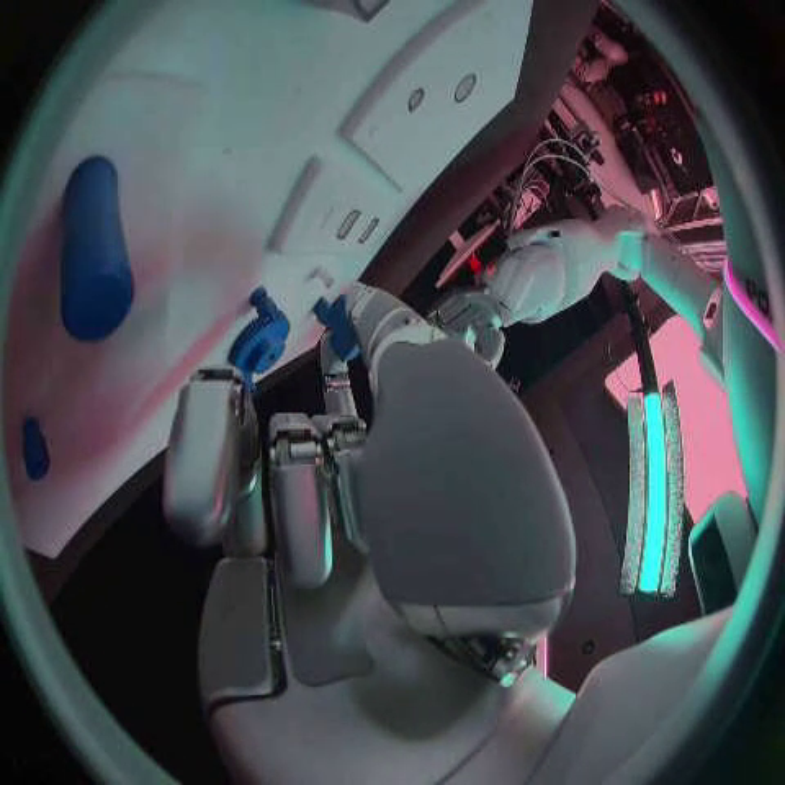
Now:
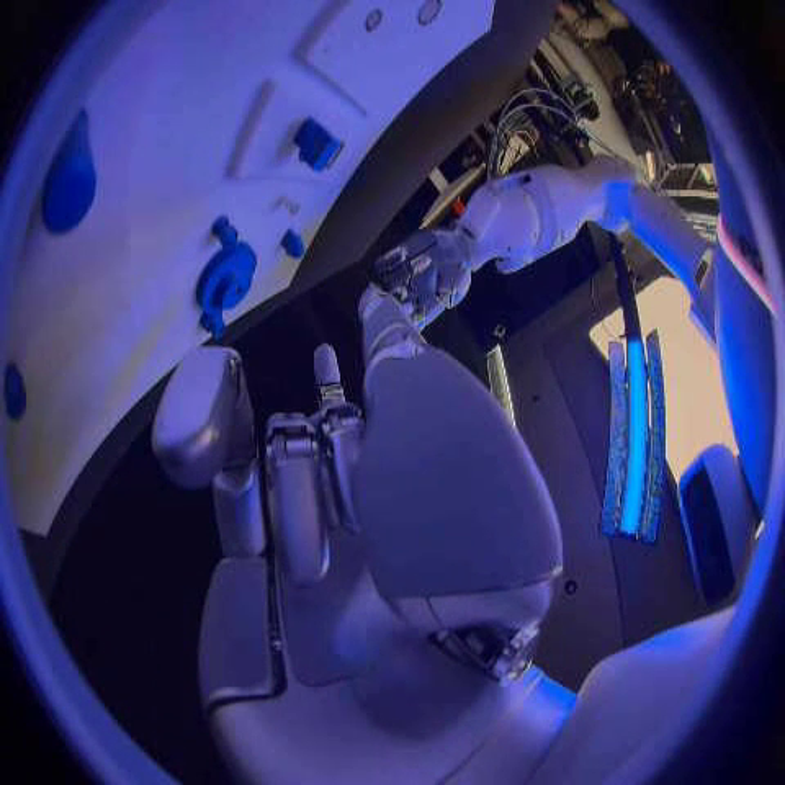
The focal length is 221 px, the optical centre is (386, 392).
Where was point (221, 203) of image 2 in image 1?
[260, 275]
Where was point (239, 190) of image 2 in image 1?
[278, 263]
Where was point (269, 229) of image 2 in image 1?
[302, 298]
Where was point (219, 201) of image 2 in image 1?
[259, 274]
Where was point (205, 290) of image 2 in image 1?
[239, 354]
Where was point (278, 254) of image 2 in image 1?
[309, 320]
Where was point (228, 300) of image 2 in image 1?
[261, 365]
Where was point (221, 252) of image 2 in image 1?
[257, 320]
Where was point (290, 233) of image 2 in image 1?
[322, 300]
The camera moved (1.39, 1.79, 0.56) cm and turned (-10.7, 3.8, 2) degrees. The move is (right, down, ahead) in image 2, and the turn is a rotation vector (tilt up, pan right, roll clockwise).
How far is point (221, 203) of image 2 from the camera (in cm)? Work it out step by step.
Same point in image 1: (260, 275)
Lens distortion: too large to triangulate
Depth by eye ≈ 9.9 cm
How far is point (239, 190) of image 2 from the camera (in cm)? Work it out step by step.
Same point in image 1: (278, 263)
Lens distortion: too large to triangulate
Depth by eye ≈ 10.4 cm
